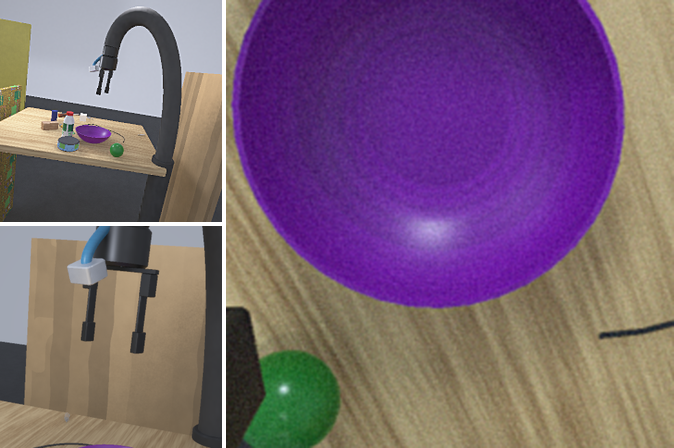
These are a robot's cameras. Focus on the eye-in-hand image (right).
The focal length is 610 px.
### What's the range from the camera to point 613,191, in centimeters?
31.8 centimeters

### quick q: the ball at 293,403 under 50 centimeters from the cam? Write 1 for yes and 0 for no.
1

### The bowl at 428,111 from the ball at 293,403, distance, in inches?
6.4 inches

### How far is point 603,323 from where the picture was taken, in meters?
0.344 meters

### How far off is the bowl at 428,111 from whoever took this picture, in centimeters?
30.5 centimeters

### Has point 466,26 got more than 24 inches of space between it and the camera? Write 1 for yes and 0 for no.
0

